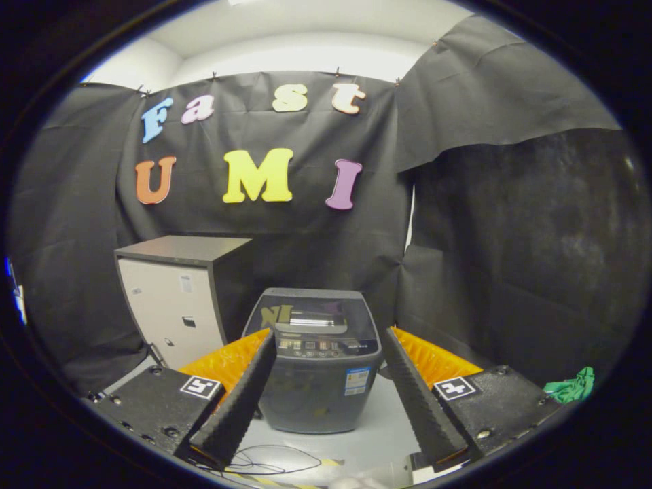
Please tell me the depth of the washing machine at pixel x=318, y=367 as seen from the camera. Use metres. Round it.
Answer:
Approx. 0.49m.
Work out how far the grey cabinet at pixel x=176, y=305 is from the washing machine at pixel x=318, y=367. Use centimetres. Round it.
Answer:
Approx. 43cm.
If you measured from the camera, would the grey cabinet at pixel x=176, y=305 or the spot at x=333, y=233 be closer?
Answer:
The grey cabinet at pixel x=176, y=305.
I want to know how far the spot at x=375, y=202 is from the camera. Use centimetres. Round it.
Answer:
Approx. 110cm.
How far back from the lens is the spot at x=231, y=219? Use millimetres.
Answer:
Approx. 1044mm.
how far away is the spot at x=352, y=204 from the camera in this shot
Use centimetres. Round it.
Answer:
Approx. 112cm.
